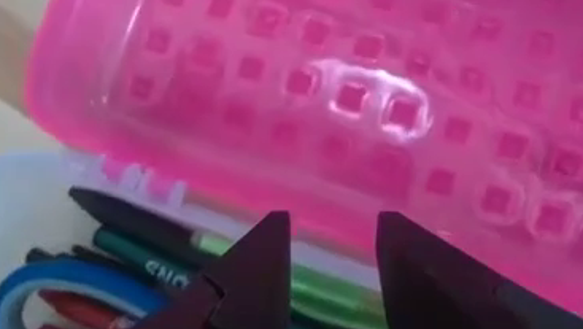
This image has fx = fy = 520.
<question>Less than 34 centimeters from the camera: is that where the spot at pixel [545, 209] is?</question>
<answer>yes</answer>
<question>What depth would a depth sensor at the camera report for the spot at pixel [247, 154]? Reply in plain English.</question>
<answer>16.8 centimeters or so.</answer>
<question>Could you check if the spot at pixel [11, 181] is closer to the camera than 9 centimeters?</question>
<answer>no</answer>
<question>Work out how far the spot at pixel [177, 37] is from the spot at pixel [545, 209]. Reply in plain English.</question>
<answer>Best guess: 13.0 centimeters.</answer>
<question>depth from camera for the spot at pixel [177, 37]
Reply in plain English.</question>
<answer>Maybe 17.3 centimeters.</answer>
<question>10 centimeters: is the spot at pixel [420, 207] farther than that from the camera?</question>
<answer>yes</answer>
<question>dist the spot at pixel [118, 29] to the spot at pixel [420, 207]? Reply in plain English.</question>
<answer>It's about 11.4 centimeters.</answer>
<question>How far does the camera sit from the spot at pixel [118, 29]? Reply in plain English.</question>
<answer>The camera is 17.0 centimeters from the spot at pixel [118, 29].</answer>
